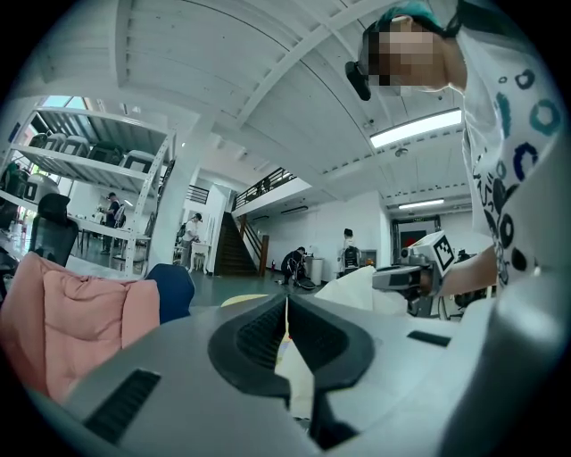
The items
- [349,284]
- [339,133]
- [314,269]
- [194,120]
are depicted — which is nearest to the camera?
[349,284]

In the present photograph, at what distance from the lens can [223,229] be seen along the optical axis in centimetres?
336.3

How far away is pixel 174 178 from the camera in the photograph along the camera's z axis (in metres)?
1.132

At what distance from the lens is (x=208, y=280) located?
2.538 metres

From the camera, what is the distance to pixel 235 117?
161.8cm

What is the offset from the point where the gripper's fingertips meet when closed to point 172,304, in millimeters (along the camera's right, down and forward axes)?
(-955, 604, 736)

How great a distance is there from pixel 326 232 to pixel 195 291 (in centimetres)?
351.1

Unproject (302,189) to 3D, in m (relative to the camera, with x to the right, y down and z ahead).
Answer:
(0.445, -0.925, 3.232)

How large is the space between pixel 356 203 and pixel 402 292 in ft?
12.348

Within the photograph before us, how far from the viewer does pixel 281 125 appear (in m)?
1.759

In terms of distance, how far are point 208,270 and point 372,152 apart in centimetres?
441.9

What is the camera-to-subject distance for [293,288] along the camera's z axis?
2.947 m

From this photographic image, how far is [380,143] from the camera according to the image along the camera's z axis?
4.313ft

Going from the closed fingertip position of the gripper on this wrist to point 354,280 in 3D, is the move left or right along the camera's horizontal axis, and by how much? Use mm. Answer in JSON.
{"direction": "right", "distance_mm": 106}

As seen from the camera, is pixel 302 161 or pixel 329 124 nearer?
pixel 329 124

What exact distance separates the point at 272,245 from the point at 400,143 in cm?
517.9

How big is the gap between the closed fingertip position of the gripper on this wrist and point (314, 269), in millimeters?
3632

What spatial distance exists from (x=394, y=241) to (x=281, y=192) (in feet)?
14.859

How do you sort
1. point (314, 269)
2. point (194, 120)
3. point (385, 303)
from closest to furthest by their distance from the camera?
1. point (385, 303)
2. point (194, 120)
3. point (314, 269)

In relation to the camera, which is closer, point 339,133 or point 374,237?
point 339,133

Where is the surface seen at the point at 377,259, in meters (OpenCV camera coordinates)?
(2.148, 0.745, 2.708)

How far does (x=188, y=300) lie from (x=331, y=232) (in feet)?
11.889

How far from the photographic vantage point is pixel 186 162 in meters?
1.210

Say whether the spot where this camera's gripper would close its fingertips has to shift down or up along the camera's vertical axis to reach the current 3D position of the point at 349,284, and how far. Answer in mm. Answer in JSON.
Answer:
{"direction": "down", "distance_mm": 40}

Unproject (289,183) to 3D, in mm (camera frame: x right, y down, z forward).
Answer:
(131, -1224, 3656)

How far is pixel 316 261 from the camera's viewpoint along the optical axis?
3524mm
